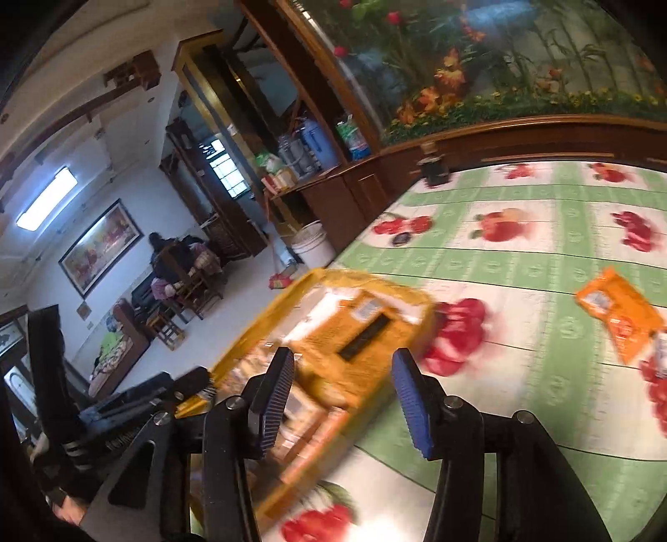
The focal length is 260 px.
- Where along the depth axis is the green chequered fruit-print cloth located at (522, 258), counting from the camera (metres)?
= 0.23
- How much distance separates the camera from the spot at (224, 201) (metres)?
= 3.37
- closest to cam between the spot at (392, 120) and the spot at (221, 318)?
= spot at (392, 120)
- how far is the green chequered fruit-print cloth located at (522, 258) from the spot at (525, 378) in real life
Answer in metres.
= 0.14
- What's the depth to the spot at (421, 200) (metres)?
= 0.46
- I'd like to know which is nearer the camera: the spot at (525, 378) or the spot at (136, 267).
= spot at (525, 378)
